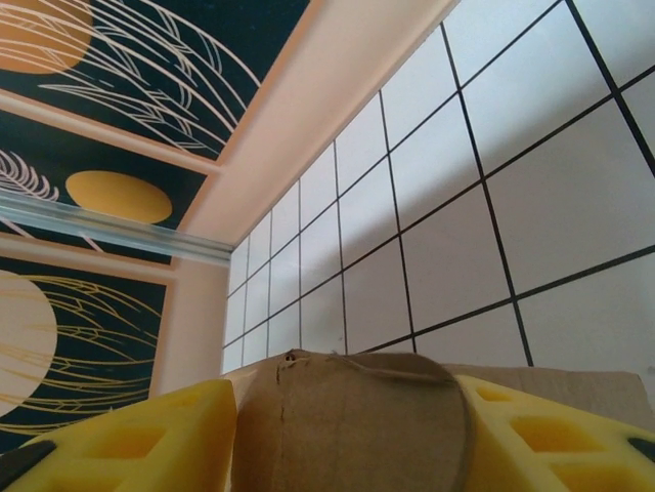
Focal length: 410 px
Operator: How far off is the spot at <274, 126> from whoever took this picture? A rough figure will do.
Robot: 59 cm
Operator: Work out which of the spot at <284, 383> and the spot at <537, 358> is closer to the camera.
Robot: The spot at <284, 383>
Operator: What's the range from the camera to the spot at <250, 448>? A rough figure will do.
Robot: 9 cm
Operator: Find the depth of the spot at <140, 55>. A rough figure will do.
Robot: 48 cm
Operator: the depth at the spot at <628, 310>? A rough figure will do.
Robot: 21 cm
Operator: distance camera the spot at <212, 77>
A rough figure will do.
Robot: 51 cm
